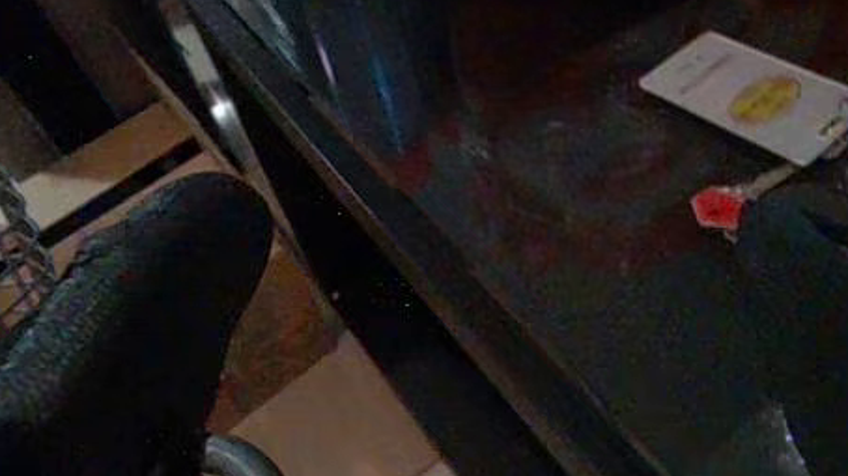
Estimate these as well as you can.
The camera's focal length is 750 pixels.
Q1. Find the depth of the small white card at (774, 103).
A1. 32.2 centimeters

